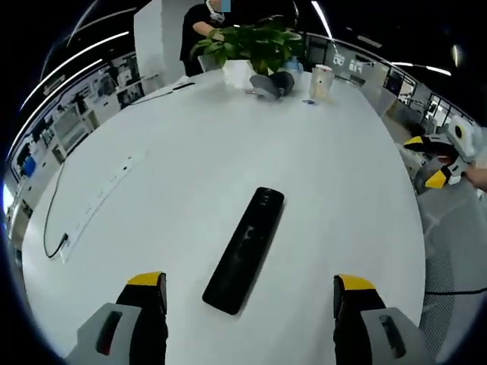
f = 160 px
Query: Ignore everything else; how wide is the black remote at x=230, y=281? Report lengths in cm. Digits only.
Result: 3.9
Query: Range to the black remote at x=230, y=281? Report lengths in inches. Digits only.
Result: 5.6
